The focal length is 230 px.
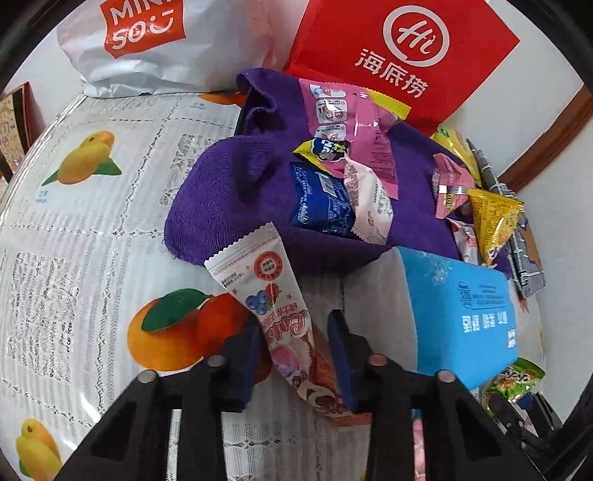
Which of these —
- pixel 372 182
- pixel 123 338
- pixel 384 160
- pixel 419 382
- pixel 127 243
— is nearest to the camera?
pixel 419 382

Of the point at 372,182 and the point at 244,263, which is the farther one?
the point at 372,182

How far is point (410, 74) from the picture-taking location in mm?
205

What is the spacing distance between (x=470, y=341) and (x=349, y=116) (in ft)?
0.585

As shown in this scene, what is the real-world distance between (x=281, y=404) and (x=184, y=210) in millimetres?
116

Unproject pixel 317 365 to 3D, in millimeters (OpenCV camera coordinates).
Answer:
(10, 60, 100)

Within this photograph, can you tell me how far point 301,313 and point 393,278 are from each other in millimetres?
48

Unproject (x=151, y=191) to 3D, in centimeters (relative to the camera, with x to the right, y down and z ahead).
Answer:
(-10.0, -3.5, 13.6)

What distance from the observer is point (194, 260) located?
0.122 meters

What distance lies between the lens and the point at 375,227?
15.2 cm

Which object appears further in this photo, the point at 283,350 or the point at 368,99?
the point at 368,99

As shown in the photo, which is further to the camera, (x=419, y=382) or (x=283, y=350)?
(x=283, y=350)

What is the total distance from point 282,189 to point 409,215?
13.0cm

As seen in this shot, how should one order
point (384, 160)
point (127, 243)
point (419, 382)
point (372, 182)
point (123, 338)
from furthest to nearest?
point (384, 160) → point (372, 182) → point (127, 243) → point (123, 338) → point (419, 382)

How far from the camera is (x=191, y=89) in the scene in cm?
20.1

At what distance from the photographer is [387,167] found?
0.189 metres

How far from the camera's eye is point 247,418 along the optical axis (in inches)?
3.73

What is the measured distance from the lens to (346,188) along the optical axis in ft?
0.549

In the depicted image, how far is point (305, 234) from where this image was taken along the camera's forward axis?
11.5cm

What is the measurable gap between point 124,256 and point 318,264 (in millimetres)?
116

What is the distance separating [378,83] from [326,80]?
64 millimetres

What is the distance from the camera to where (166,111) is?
0.178 metres

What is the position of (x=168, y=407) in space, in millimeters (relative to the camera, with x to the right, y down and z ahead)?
(-44, 57, 56)
